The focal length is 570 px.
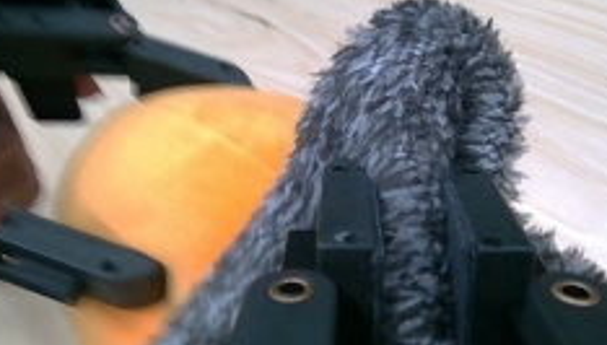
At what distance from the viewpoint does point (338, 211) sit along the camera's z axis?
3.11 inches

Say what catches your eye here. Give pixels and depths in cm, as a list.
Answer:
- ball (188, 151): 14.1 cm

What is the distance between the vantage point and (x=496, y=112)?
10.4cm

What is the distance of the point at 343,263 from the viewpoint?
7.2cm

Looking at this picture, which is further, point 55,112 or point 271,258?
point 55,112

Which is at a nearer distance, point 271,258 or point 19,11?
point 271,258

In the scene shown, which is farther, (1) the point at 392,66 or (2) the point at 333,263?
(1) the point at 392,66

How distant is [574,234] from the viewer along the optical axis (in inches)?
8.58

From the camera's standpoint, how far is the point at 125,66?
6.91 inches

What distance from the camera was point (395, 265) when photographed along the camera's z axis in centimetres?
8.4

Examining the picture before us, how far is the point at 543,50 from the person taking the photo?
0.972 ft

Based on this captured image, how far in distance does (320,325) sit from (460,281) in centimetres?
2.6

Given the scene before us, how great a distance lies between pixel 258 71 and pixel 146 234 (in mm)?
243

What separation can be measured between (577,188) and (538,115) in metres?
0.049

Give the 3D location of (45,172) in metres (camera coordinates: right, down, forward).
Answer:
(-0.156, 0.000, 0.354)

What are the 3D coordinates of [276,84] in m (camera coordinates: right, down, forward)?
(-0.016, -0.054, 0.348)

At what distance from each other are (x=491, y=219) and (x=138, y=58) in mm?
126

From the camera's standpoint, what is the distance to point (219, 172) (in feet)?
0.442
